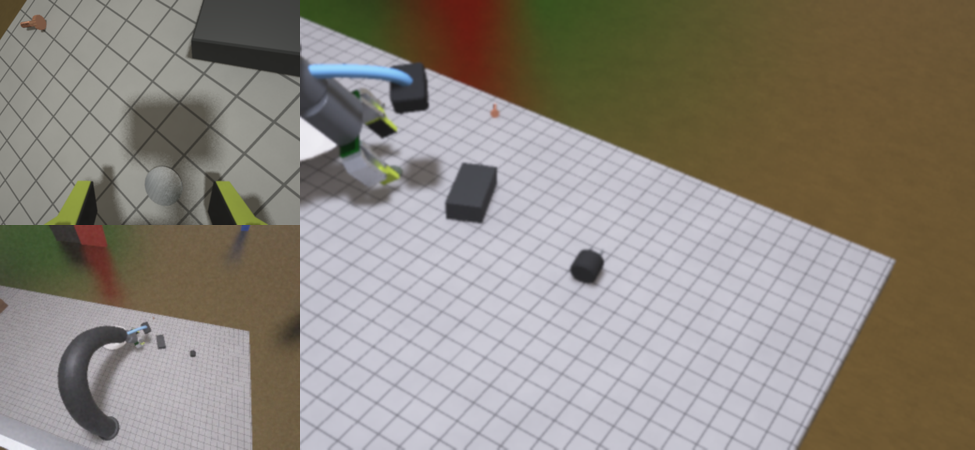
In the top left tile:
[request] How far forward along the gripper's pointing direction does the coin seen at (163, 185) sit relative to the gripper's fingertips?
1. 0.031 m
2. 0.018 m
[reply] 2
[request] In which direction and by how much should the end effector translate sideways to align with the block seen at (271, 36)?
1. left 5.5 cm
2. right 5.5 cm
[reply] 2
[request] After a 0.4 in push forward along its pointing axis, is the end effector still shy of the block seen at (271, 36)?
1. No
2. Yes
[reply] 2
